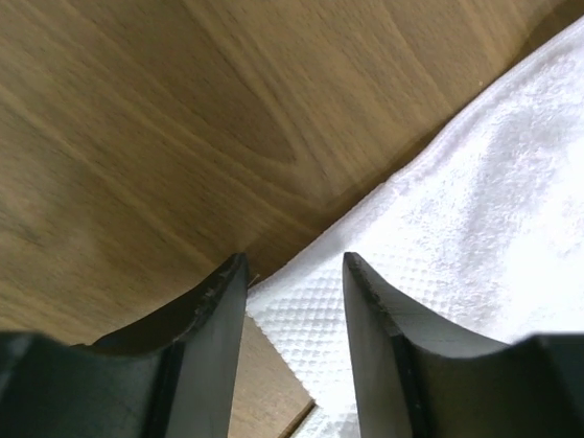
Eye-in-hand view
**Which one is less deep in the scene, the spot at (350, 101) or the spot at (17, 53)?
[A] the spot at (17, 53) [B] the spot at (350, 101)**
A

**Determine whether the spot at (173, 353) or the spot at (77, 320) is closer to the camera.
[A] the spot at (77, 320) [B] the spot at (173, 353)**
B

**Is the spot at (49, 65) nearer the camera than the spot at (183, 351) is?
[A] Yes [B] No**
B

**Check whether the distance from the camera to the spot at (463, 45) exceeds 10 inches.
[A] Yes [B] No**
B

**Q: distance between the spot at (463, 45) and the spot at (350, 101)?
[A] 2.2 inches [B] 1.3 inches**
A

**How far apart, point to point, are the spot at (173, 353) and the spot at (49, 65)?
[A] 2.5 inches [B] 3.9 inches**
B

